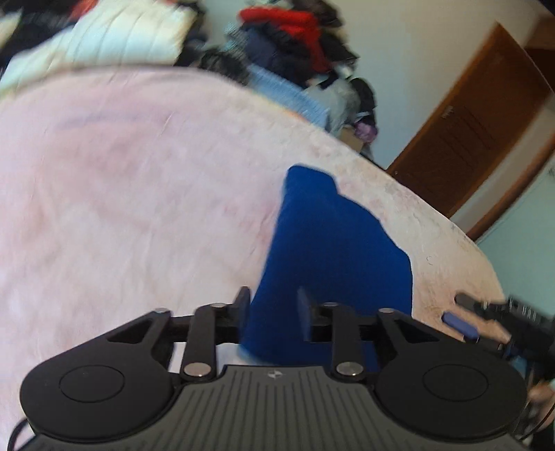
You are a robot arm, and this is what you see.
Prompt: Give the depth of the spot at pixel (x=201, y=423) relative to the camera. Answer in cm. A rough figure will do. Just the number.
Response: 4

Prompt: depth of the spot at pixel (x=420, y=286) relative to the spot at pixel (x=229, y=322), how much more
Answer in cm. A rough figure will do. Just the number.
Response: 28

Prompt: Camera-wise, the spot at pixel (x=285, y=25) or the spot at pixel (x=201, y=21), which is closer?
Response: spot at pixel (x=285, y=25)

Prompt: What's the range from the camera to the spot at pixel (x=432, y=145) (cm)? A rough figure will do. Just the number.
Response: 189

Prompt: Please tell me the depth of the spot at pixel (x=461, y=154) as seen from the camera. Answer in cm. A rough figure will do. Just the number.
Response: 182

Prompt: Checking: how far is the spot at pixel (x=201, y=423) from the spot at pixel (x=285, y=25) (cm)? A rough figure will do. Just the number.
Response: 169

